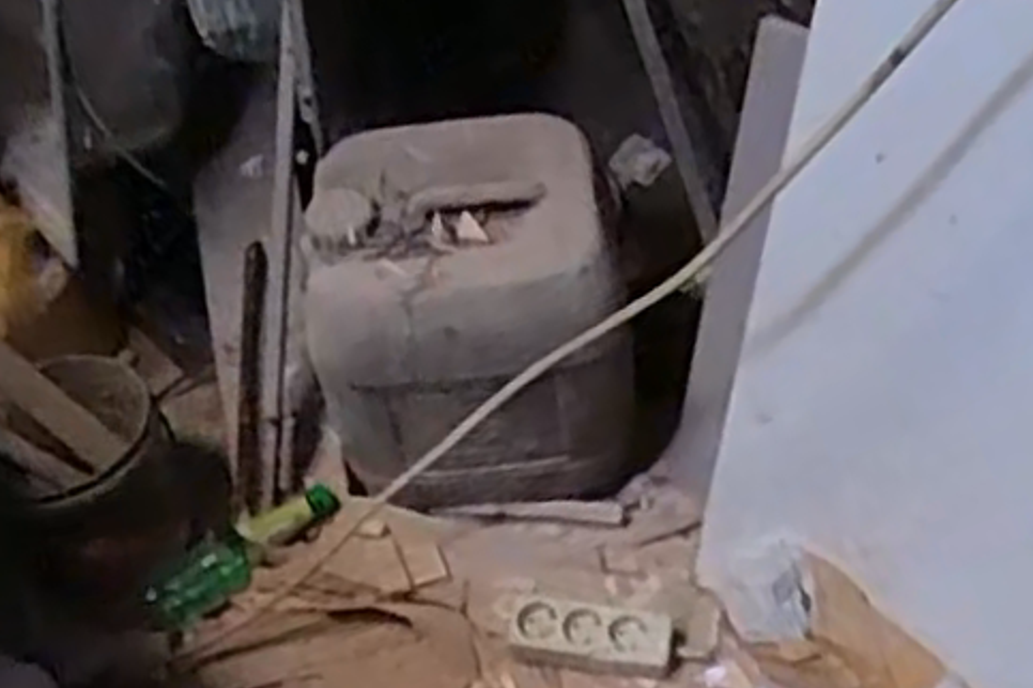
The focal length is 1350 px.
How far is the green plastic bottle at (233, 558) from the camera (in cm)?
138.5
